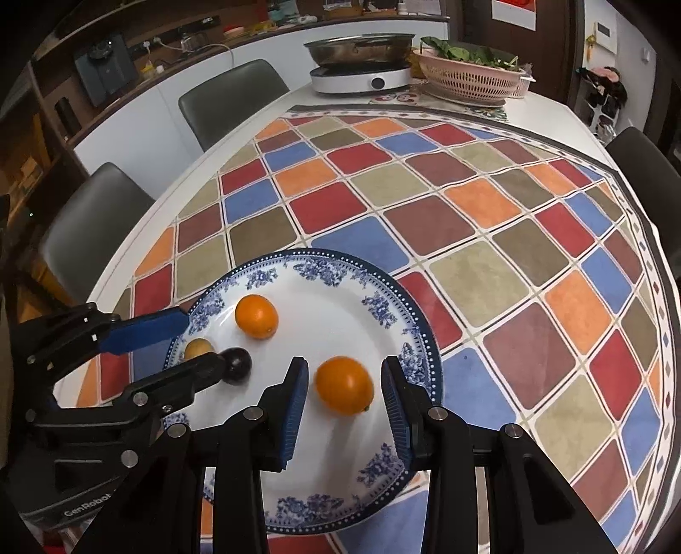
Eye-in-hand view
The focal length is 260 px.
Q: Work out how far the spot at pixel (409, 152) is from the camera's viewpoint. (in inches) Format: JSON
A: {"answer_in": 12.0}
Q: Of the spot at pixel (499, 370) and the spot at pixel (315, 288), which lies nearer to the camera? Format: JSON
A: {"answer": "spot at pixel (499, 370)"}
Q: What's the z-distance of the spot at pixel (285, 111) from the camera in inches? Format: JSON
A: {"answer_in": 18.8}
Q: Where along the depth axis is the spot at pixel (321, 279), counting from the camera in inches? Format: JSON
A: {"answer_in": 8.2}
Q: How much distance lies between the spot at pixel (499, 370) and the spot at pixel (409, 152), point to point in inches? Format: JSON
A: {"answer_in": 11.2}
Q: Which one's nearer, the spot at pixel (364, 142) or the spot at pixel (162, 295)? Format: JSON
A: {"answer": "spot at pixel (162, 295)"}
